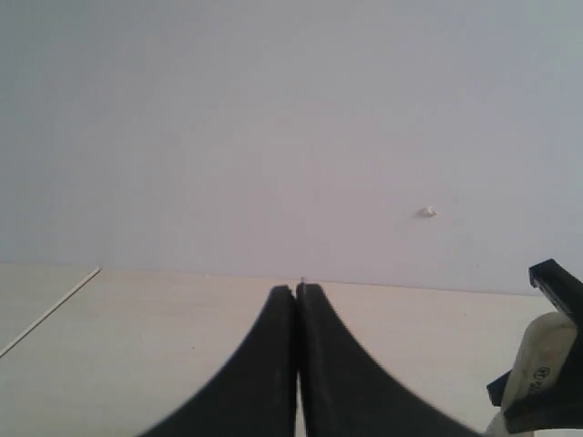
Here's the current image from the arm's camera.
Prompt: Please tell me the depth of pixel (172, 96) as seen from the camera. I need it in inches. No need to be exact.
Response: 25

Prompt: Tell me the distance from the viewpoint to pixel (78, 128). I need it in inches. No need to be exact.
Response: 27

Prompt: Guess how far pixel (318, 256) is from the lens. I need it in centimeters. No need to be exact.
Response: 71

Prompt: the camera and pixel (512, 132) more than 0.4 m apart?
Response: yes

